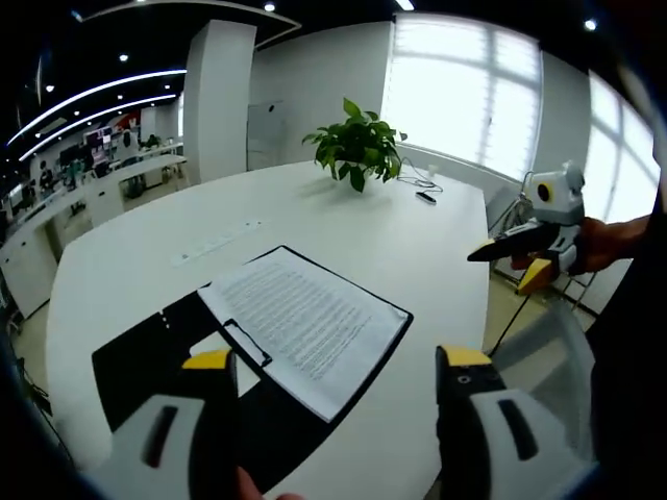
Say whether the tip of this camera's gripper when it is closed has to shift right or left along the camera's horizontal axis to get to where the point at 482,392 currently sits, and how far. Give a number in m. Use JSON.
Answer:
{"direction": "right", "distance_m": 0.048}

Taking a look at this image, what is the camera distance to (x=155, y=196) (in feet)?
9.388

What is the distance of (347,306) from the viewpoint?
0.342 meters

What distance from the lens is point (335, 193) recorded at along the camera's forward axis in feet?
2.824

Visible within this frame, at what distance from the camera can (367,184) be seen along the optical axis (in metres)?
1.024

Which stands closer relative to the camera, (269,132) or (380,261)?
(380,261)

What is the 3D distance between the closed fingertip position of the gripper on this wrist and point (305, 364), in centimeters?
16.5

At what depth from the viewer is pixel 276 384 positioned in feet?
0.734

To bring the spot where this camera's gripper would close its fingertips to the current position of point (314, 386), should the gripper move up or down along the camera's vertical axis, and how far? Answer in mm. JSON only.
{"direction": "down", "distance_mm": 104}

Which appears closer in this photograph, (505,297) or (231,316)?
(231,316)

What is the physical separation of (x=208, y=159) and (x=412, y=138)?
244.0 centimetres

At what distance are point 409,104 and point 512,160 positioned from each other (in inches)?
49.86

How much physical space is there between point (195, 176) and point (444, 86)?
3129mm

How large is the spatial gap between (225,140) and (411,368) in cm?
302.4

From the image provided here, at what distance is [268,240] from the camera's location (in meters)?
0.514

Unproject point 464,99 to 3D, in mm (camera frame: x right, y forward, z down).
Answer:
(1316, 1569, -1549)

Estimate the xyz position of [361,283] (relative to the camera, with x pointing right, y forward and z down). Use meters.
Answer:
(0.047, 0.410, 0.064)

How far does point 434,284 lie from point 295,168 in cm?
108.2

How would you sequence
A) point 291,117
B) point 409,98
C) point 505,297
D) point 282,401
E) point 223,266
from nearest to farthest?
point 282,401
point 223,266
point 505,297
point 409,98
point 291,117

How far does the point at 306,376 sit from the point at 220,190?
0.848 m

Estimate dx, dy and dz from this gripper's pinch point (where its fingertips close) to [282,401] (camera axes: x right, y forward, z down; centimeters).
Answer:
(-6.6, 9.2, 11.9)

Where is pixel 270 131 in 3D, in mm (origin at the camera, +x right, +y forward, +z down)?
(-1001, 2895, -1804)

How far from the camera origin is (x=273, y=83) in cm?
258.3

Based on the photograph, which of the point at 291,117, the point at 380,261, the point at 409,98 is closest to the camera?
the point at 380,261

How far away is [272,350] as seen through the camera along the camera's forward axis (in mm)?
262

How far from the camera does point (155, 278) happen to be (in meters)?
0.345

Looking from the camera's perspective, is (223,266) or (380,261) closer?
(223,266)
